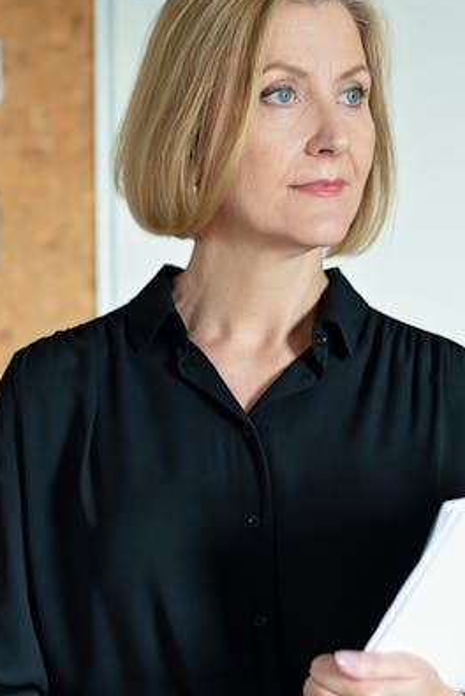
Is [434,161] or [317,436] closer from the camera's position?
[317,436]

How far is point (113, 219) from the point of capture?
277 centimetres

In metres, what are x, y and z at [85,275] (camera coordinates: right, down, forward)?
(-0.27, -0.13, 2.77)

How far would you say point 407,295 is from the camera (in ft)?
9.64

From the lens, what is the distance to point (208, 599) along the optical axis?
4.01 feet

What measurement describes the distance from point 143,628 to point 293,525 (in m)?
0.15

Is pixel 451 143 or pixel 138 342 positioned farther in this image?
pixel 451 143

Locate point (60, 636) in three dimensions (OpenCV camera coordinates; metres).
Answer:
(-0.14, 0.24, 1.24)

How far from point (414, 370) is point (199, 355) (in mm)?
186

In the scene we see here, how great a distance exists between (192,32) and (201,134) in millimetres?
84

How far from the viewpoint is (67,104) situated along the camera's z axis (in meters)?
2.76

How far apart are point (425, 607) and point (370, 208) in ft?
1.58

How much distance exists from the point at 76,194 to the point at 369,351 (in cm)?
155

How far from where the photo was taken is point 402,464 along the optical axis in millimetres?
1251

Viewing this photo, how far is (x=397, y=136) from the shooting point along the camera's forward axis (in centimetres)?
295

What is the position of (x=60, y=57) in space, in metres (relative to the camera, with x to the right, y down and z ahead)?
(-0.31, -0.52, 2.75)

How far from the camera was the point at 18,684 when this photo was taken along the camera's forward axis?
3.99ft

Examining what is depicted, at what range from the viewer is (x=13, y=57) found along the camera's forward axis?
2.73 m

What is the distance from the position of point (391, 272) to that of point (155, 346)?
169 cm

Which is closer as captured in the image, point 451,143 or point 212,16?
point 212,16

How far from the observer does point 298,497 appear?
4.07 feet
